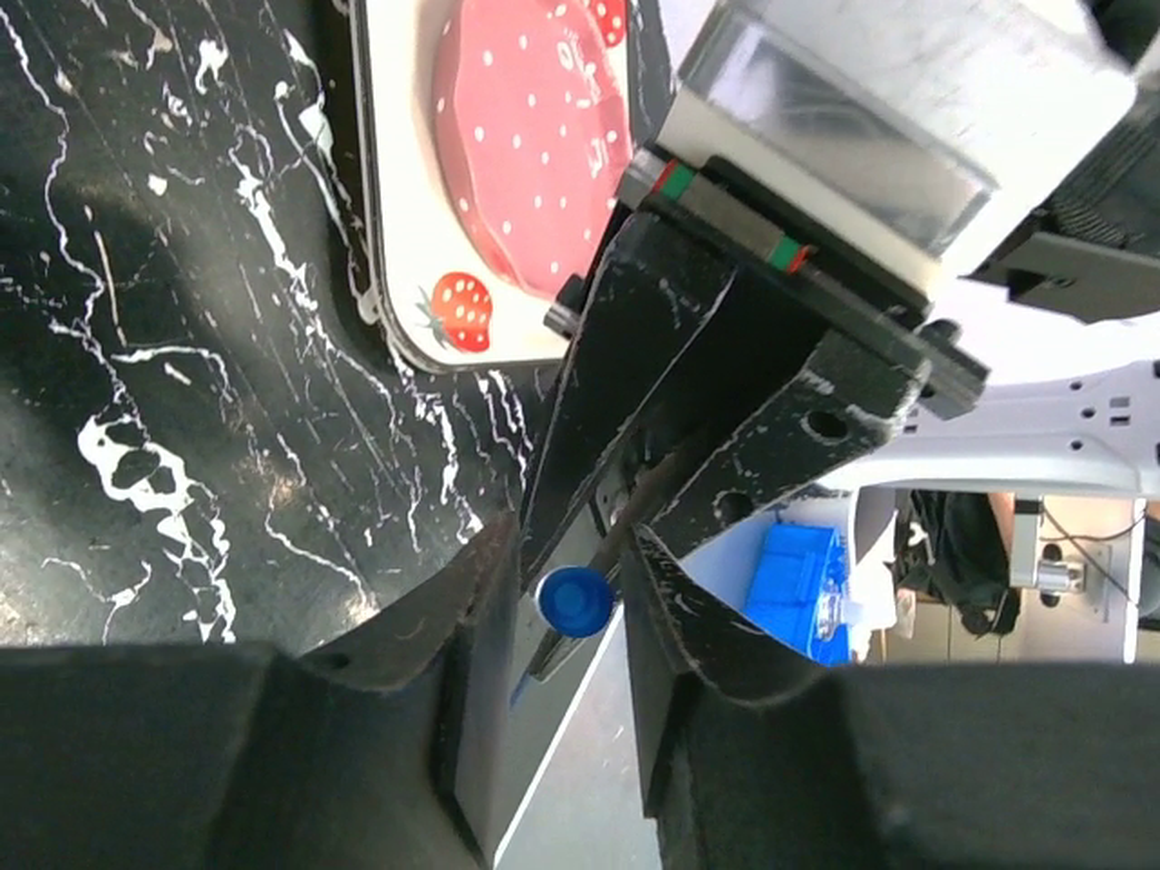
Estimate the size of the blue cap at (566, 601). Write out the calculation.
Physical span ≈ 1.4 cm
Endpoints: (537, 601), (613, 601)
Apparent span = 613 - 537 = 76 px
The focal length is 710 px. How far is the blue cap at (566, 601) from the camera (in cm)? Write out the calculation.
Depth = focal length · physical span / apparent span = 710 · 1.4 / 76 = 13.1 cm
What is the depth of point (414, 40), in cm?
33.8
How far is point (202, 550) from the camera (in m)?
0.258
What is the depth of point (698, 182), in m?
0.125
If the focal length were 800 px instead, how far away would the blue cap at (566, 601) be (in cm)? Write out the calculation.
Depth = focal length · physical span / apparent span = 800 · 1.4 / 76 = 14.7 cm
